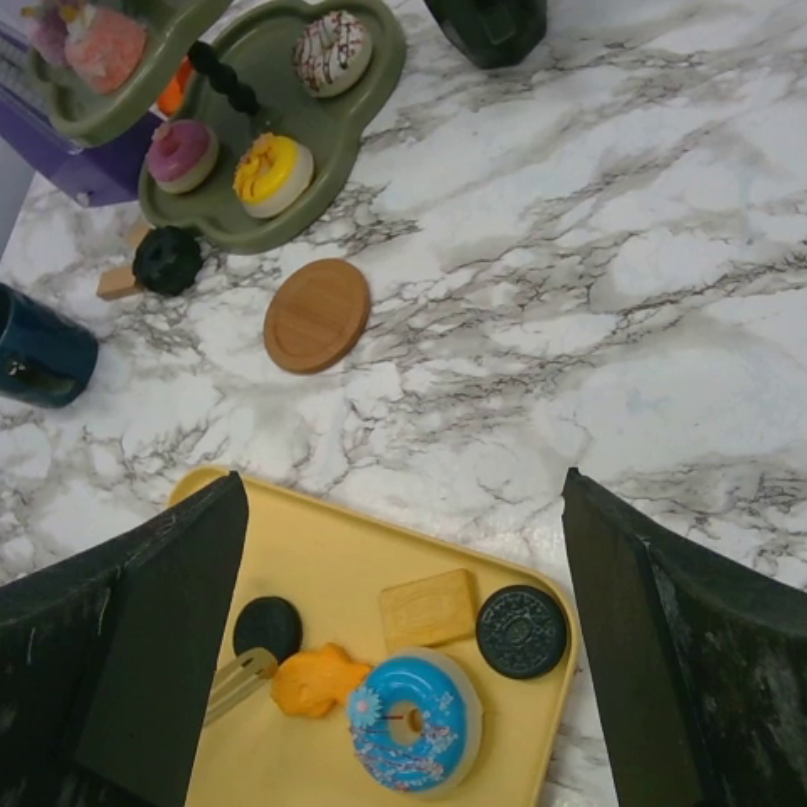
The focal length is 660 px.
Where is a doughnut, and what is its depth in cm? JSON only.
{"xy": [416, 710], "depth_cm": 33.8}
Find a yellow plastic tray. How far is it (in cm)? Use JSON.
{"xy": [321, 555], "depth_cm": 41.0}
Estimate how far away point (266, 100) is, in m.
0.594
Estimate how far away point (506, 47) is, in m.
0.457
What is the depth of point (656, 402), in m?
0.351
